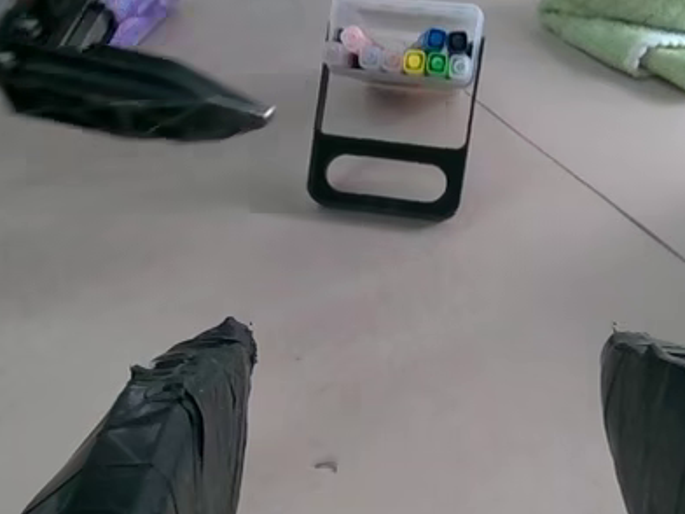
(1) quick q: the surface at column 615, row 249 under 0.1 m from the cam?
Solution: No.
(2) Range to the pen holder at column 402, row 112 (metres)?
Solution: 0.408 m.
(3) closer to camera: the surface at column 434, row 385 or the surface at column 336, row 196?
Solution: The surface at column 434, row 385.
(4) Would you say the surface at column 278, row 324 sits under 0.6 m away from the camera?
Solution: Yes.
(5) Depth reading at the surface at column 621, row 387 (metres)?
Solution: 0.093 m.
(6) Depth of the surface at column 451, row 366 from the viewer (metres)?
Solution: 0.268 m.
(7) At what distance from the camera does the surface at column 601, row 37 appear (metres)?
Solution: 0.458 m.
